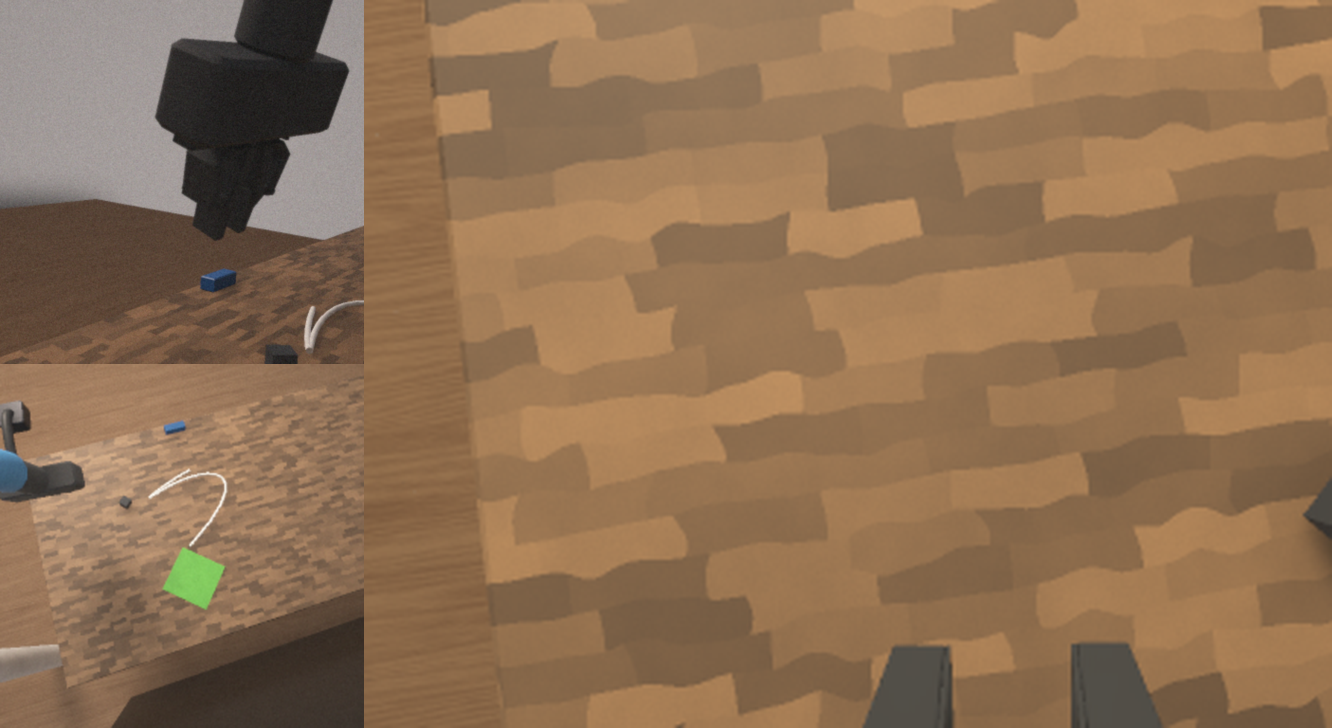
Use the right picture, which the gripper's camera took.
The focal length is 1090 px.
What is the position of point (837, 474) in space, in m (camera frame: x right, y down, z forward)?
(-0.002, 0.027, 0.275)

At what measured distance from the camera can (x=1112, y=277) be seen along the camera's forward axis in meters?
0.273

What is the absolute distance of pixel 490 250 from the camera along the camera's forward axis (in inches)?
11.00

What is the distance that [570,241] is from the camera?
10.97 inches

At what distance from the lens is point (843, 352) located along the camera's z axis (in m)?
0.275

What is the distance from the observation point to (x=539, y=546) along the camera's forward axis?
0.278 m

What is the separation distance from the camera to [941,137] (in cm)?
27.5

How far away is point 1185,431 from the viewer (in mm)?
272

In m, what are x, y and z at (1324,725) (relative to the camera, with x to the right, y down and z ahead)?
(0.121, 0.093, 0.269)

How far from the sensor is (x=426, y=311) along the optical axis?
42.16 inches

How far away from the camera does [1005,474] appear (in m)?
0.273

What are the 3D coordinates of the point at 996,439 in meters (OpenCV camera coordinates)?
(0.038, 0.019, 0.274)
